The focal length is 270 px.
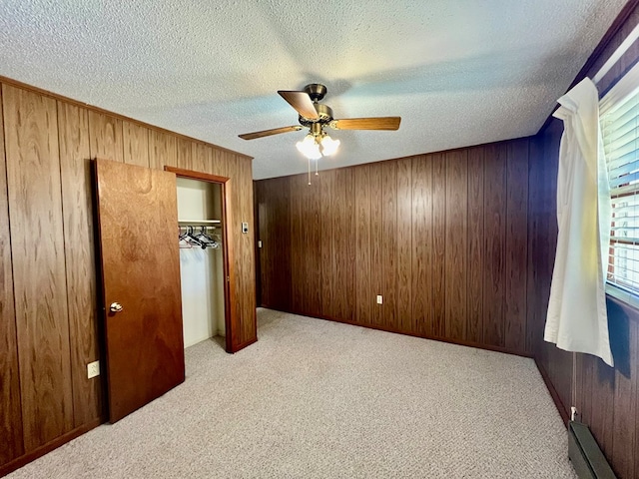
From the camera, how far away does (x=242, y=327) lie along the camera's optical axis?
10.9ft

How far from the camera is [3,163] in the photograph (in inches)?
64.4

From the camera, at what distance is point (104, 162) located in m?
2.01

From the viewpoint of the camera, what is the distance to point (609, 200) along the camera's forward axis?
1.33 meters

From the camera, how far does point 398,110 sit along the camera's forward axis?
2107mm

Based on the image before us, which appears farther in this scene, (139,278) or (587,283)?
(139,278)

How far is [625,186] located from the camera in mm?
1283

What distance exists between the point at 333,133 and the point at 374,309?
98.7 inches

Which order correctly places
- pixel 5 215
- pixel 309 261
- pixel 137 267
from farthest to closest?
pixel 309 261, pixel 137 267, pixel 5 215

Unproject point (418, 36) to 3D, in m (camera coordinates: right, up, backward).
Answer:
(0.49, 1.00, -1.32)

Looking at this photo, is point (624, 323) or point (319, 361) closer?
point (624, 323)

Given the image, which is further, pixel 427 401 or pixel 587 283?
pixel 427 401

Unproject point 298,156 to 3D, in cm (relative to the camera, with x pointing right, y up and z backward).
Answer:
(-28, 107, -346)

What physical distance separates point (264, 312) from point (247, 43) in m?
4.18

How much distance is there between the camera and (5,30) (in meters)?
1.22

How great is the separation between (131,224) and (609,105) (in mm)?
3137

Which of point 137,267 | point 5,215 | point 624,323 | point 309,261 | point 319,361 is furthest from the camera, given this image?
point 309,261

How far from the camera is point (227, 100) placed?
1.94m

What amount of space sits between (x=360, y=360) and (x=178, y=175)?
2.72 m

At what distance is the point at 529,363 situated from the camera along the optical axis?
2.78 m

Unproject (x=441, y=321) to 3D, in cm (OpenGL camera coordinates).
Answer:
(155, -104, -340)

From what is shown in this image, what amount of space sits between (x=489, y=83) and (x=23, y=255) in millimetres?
3194

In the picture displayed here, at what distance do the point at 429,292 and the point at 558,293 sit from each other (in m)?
1.88
